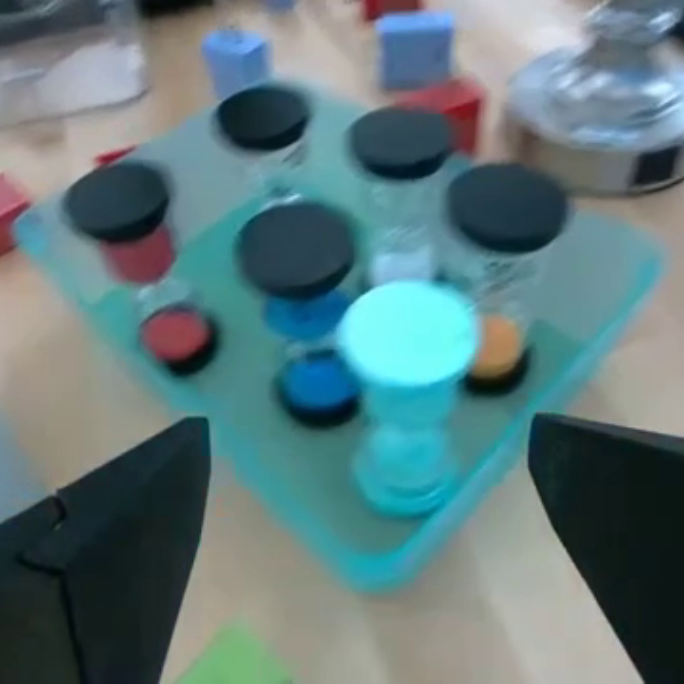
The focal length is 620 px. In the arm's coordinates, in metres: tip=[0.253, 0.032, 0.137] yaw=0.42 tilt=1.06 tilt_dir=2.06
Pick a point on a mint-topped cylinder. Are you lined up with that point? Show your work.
Mint-topped cylinder: pixel (403, 388)
Where the gripper would land if it went straight down: (399, 660)
Offset right in the image ≈ 0.008 m
Offset up in the image ≈ 0.055 m
Image right, in the arm's axes = (cos(yaw), sin(yaw)) = (cos(0.42), sin(0.42)) = (0.913, 0.408)
Image up, in the arm's axes = (-sin(yaw), cos(yaw)) = (-0.408, 0.913)
Move = offset right · image right + offset up · image up = 0.008 · (0.913, 0.408) + 0.055 · (-0.408, 0.913) = (-0.015, 0.053) m
Target = tip + move = (0.253, 0.032) + (-0.015, 0.053) = (0.238, 0.085) m
Distance to move = √((-0.015)² + 0.053²) = 0.055 m
Lined up (within 0.02 m)? 0.055 ≥ 0.02, so no
